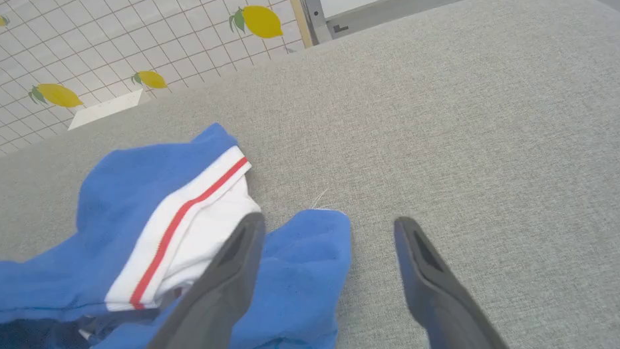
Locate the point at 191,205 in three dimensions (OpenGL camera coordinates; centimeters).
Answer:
(-6.8, -1.8, -19.1)

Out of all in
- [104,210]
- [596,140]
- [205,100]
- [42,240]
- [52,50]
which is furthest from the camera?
[52,50]

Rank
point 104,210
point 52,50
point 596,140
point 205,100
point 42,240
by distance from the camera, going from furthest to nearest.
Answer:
point 52,50
point 205,100
point 42,240
point 596,140
point 104,210

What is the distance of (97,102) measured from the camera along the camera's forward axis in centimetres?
92.7

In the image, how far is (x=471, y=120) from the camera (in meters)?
0.24

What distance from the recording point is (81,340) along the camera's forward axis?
0.17 m

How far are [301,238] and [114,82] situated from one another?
0.92 m

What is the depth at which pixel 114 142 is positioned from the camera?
14.05 inches

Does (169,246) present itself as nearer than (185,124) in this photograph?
Yes

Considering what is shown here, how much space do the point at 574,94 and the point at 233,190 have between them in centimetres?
25.6

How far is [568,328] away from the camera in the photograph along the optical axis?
14.8 centimetres

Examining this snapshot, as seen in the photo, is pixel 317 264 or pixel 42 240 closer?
pixel 317 264

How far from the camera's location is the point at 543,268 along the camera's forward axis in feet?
0.55

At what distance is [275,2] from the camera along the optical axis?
79.0 centimetres

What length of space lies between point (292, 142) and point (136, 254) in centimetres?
14.8

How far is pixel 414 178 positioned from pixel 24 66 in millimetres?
1027

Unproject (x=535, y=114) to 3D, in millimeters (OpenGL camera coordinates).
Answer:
(164, 44, -233)

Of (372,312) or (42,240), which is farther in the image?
(42,240)

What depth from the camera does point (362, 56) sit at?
334 millimetres

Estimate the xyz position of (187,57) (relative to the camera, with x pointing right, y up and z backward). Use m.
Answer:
(-0.311, 0.299, -0.863)

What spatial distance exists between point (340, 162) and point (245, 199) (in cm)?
7.6

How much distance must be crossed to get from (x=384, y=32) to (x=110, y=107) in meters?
0.82

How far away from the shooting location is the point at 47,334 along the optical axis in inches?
6.80
